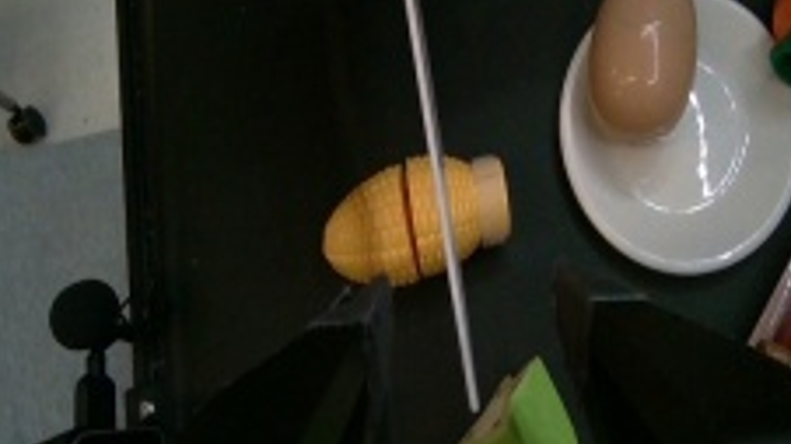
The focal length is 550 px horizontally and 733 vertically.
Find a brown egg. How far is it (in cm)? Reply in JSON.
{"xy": [635, 43], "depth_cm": 21.6}
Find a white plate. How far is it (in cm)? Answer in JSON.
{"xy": [715, 169], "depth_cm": 23.7}
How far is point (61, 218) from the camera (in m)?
0.40
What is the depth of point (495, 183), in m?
0.24
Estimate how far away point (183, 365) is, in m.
0.27
